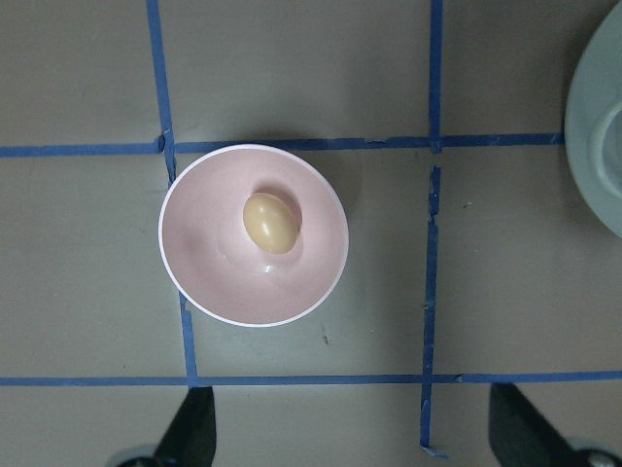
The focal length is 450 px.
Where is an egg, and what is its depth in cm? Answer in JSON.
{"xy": [270, 226], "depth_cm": 38.7}
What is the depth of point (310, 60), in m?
0.39
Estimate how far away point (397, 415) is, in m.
0.47
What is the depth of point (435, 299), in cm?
43.9
